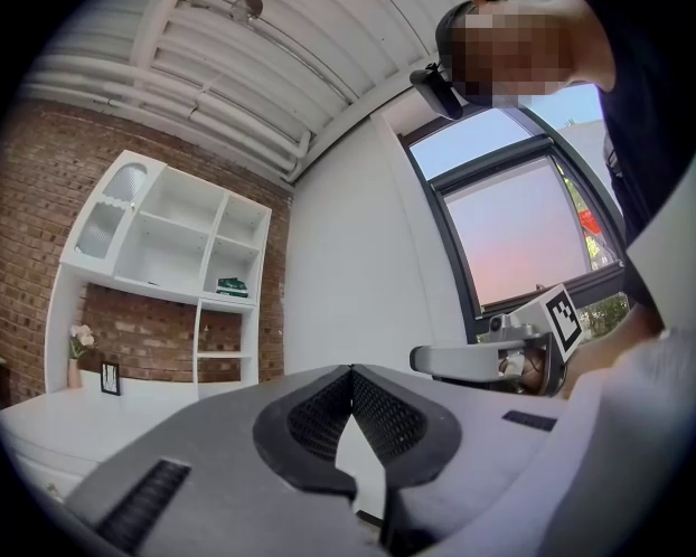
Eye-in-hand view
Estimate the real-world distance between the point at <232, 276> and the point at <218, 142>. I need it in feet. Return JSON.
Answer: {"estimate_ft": 4.0}
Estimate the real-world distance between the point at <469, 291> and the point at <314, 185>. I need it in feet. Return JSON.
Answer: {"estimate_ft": 5.0}
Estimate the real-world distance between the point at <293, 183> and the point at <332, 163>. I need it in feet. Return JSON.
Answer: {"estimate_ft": 2.2}
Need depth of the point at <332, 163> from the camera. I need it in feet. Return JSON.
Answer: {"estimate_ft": 4.4}
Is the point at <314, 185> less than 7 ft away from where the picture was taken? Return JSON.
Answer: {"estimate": true}
